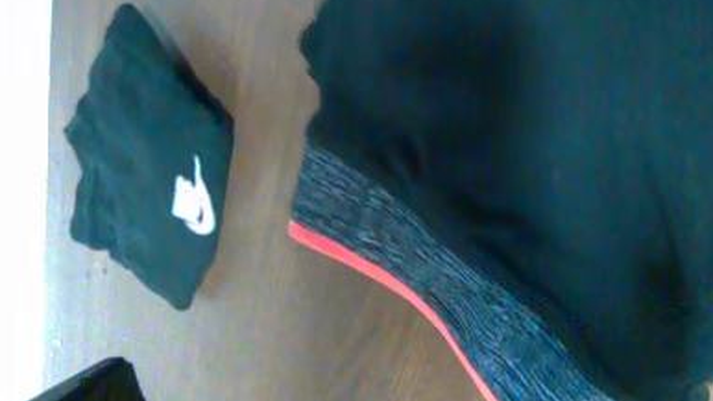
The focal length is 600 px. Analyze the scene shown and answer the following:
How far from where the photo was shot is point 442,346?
0.263 m

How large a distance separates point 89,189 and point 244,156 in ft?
0.491

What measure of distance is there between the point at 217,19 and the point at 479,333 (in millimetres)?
240

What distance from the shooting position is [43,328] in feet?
2.245

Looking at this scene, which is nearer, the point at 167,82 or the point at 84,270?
the point at 167,82

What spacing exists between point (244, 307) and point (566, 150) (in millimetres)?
252

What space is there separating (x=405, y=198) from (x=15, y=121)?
0.467 m

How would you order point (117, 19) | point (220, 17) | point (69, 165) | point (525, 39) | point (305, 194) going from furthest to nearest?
point (69, 165), point (117, 19), point (220, 17), point (305, 194), point (525, 39)

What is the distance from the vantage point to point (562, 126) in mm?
178

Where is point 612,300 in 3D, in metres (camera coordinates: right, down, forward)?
(0.075, 0.029, 0.170)

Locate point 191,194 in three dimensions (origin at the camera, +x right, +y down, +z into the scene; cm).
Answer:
(-9.3, -0.4, 35.7)

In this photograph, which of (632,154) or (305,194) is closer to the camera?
(632,154)

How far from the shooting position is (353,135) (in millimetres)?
242

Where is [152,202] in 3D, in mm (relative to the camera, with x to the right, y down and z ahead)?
(-121, 1, 377)

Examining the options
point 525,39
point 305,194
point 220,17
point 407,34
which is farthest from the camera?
point 220,17

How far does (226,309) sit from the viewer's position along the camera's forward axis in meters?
0.394

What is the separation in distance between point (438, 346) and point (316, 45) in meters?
0.143

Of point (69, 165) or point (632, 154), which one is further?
point (69, 165)

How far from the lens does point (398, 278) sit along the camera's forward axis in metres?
0.244

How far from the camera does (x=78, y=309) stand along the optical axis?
595 mm

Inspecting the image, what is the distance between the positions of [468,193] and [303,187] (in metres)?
0.084

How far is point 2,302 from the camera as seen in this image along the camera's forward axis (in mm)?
648

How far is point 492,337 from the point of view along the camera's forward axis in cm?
20.3
